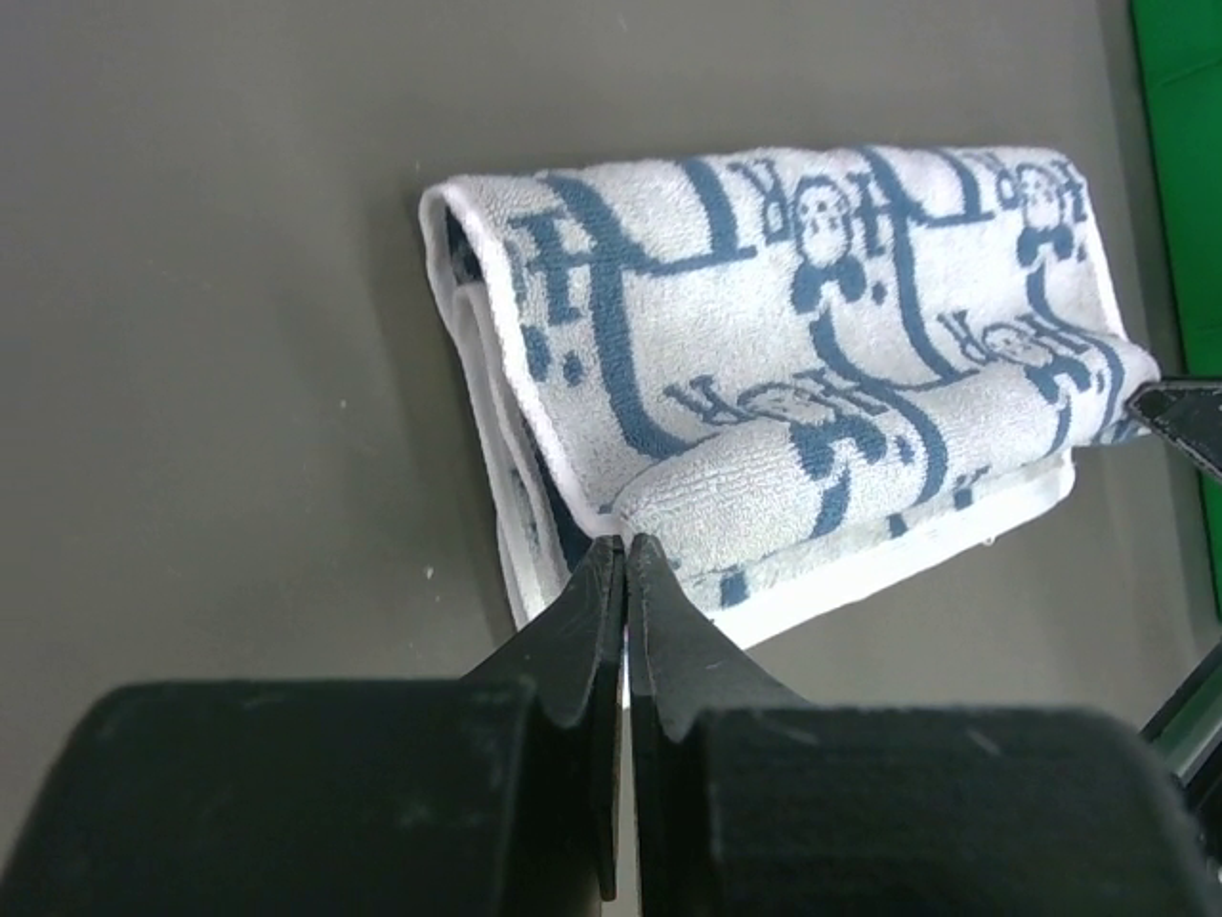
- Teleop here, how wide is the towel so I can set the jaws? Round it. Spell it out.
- six inches
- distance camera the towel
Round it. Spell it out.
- eight inches
